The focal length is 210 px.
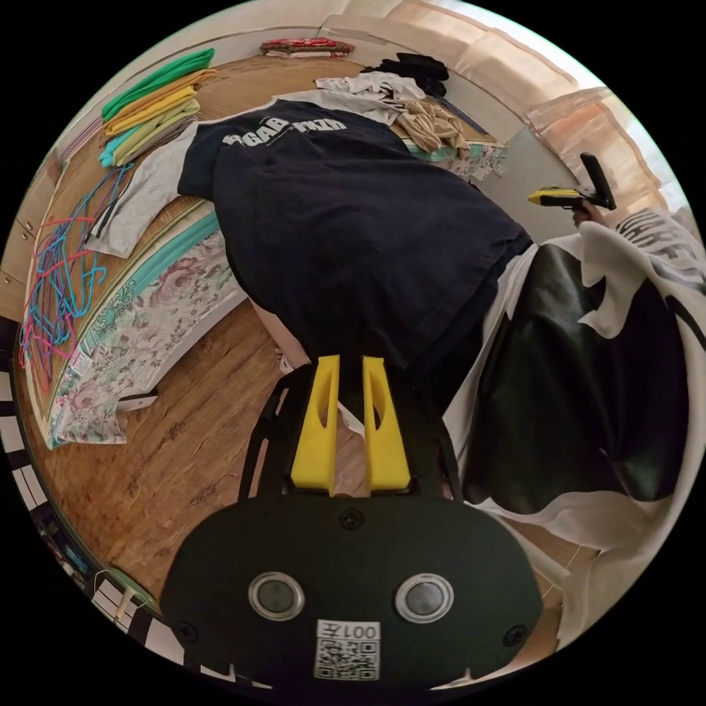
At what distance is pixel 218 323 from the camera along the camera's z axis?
0.698 metres

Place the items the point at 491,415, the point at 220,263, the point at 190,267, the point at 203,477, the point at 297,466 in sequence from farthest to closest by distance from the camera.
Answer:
the point at 203,477
the point at 220,263
the point at 190,267
the point at 491,415
the point at 297,466

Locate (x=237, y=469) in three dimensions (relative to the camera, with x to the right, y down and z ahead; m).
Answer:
(-0.477, 0.447, 0.669)

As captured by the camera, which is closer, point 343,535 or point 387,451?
point 343,535

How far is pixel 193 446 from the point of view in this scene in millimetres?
628

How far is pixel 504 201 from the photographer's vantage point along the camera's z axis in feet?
3.438

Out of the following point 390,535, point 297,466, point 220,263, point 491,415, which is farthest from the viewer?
point 220,263

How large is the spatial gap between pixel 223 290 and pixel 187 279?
0.431 feet

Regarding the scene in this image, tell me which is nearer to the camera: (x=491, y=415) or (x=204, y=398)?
(x=491, y=415)

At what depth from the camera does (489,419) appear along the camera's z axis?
0.144 meters

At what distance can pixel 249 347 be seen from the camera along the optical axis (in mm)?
726

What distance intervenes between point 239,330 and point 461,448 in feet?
2.628

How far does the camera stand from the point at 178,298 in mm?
303

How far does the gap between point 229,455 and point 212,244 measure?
74.3 cm

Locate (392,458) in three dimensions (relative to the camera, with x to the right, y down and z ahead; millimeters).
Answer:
(13, 36, 68)

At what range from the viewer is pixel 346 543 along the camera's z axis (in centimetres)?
4.0

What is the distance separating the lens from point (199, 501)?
60.3 cm

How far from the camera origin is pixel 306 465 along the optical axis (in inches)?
2.57

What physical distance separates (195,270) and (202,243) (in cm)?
5.8

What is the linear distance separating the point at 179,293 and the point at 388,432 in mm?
438

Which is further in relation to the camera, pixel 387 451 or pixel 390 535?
pixel 387 451

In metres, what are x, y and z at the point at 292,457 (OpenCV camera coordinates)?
(-0.023, 0.036, 0.067)

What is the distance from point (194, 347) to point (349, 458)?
2.548ft
